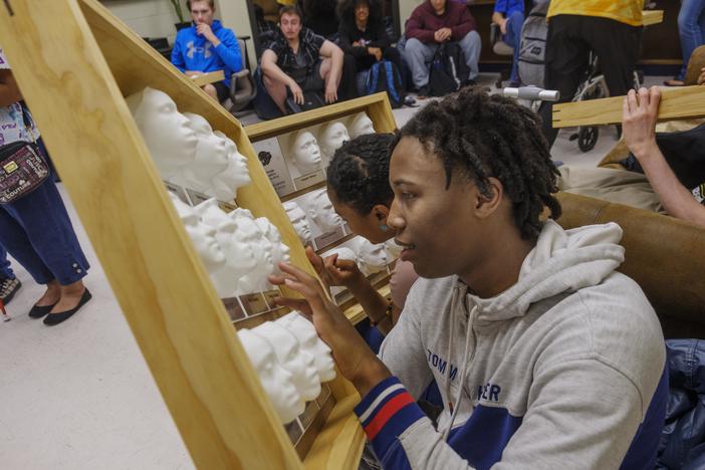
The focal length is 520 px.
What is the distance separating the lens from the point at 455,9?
5.82 metres

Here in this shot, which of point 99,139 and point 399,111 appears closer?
point 99,139

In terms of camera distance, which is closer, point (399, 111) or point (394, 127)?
point (394, 127)

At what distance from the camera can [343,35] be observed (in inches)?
221

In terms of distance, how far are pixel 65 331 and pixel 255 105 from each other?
3248 mm

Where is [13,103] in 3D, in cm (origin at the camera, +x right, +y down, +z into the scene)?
(-137, -53, 211)

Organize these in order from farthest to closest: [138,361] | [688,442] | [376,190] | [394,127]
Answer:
[138,361], [394,127], [376,190], [688,442]

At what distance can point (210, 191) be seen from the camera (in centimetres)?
90

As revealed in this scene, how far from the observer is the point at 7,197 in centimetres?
212

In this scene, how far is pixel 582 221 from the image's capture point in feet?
4.26

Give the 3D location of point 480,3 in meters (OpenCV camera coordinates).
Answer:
(1.61, -2.92, 6.57)

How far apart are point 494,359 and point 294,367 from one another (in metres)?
0.38

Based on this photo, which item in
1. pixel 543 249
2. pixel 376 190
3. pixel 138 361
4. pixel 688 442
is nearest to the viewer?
pixel 543 249

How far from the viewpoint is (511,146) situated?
865mm

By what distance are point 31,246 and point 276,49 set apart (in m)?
3.03

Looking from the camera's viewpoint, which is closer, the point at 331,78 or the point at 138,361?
the point at 138,361

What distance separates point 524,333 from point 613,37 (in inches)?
115

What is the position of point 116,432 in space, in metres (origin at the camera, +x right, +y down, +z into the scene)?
(-0.83, 0.70, 1.84)

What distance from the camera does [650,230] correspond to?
3.84 feet

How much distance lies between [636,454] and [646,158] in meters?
0.91

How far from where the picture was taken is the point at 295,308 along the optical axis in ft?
2.91

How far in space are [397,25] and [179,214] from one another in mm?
6920

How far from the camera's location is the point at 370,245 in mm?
1559
